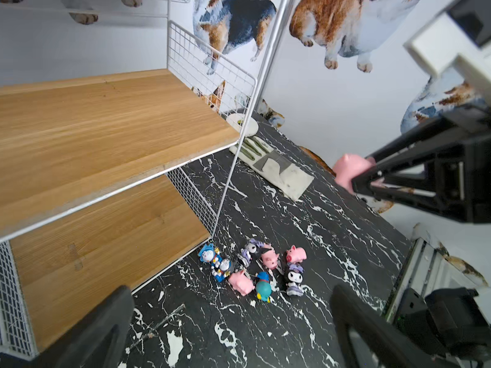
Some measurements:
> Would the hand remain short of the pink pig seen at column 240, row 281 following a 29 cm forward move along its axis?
No.
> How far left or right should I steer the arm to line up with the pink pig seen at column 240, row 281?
In the left-right direction, the pink pig seen at column 240, row 281 is displaced from the claw by 1.3 cm right.
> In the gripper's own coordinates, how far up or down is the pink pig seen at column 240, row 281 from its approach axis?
The up/down offset of the pink pig seen at column 240, row 281 from the tool axis, in the gripper frame, is 23.8 cm down.
